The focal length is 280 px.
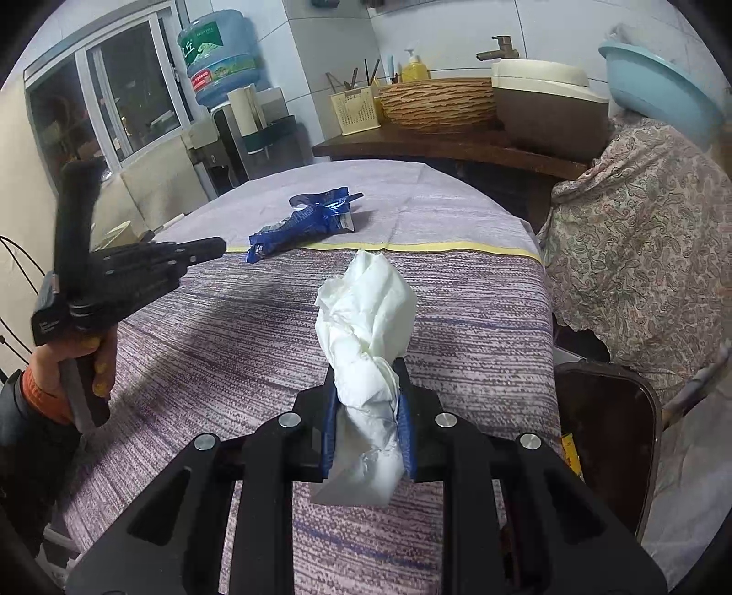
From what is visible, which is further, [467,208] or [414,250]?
[467,208]

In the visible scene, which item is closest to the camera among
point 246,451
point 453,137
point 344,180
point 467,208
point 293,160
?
point 246,451

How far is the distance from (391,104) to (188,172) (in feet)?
2.903

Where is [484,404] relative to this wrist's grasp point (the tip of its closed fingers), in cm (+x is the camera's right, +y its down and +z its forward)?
(6.8, 2.7, 1.8)

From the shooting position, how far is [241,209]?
0.470 meters

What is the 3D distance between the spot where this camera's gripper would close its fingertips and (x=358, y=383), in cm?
3.8

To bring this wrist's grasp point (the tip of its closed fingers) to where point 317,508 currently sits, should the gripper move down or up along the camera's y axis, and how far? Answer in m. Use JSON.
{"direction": "down", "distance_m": 0.080}

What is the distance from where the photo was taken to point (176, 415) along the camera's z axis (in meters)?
0.179

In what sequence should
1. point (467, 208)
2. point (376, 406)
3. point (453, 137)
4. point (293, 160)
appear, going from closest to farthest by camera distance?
point (376, 406) < point (467, 208) < point (453, 137) < point (293, 160)

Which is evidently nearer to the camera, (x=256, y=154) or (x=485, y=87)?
(x=485, y=87)

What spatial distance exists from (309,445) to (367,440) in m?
0.032

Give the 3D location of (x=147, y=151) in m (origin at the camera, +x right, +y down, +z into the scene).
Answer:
(-0.882, -0.580, 0.758)

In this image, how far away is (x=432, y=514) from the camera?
0.108 metres

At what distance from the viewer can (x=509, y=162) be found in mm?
455

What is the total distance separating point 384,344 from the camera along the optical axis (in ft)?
0.346

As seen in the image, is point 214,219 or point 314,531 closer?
point 314,531

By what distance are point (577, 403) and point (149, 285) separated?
0.504 m

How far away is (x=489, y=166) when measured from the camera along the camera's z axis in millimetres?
554

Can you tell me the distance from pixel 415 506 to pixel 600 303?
0.617m

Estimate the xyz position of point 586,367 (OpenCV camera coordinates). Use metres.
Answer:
(0.285, 0.093, 0.276)

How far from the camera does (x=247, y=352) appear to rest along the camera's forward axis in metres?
0.217

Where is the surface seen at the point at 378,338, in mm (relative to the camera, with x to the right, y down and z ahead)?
(4, 16, 105)

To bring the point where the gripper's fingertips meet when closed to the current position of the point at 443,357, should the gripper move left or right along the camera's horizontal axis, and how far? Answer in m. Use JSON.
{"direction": "right", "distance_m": 0.049}

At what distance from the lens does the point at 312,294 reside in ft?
0.825

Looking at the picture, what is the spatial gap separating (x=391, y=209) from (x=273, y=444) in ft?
1.008

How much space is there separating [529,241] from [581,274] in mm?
357

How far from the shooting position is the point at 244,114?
0.670m
